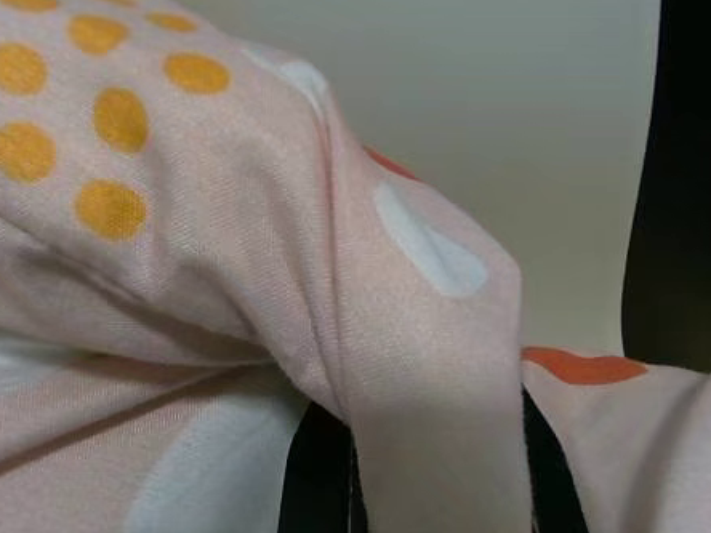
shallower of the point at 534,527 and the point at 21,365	the point at 534,527
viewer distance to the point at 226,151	0.07 meters
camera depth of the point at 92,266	0.07 meters
